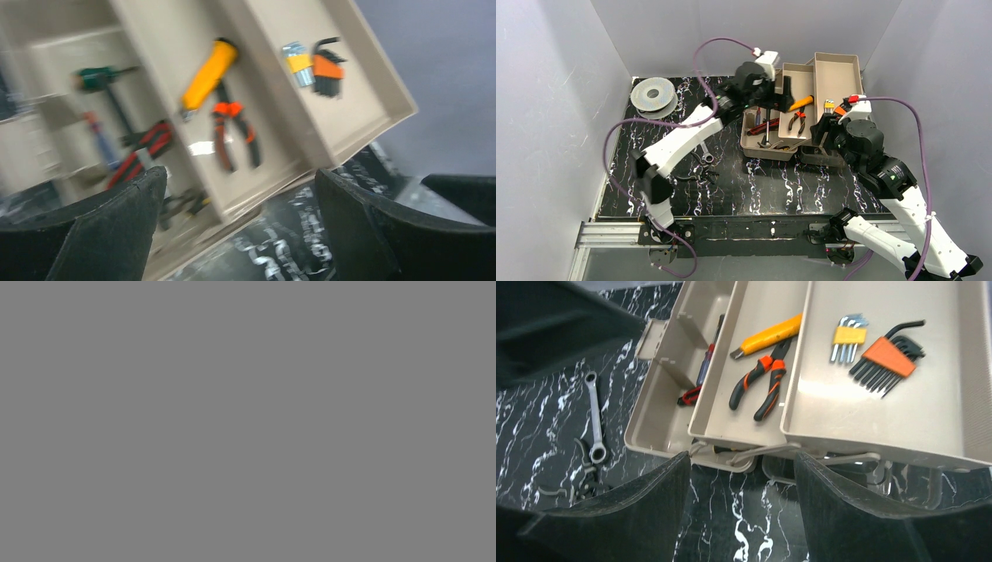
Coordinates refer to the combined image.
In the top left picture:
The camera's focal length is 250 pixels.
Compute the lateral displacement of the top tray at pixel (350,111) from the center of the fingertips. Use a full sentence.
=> To line the gripper up with the top tray at pixel (350,111), it needs to move 15.5 centimetres right.
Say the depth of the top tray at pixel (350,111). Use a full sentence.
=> The top tray at pixel (350,111) is at a depth of 36.0 centimetres.
